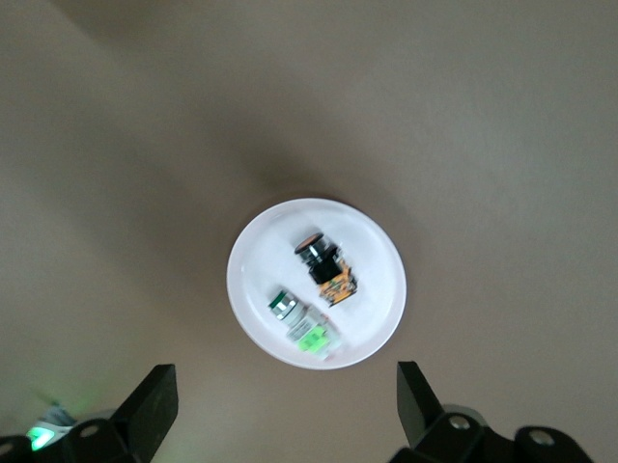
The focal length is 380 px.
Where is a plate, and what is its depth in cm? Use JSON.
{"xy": [265, 265], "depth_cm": 39.4}
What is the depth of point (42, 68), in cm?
39.4
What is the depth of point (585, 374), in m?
0.37
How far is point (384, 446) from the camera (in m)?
0.43
